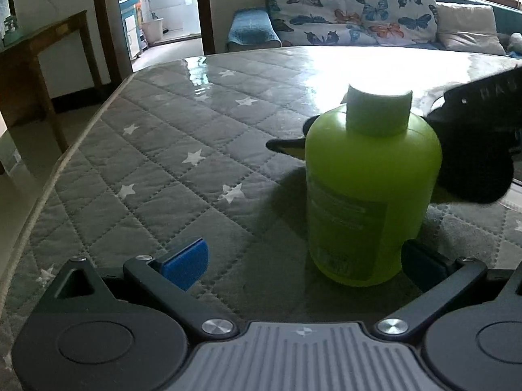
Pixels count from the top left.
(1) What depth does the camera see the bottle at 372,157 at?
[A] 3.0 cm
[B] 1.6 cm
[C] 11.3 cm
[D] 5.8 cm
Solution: C
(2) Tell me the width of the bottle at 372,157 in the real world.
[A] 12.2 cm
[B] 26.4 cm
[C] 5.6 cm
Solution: C
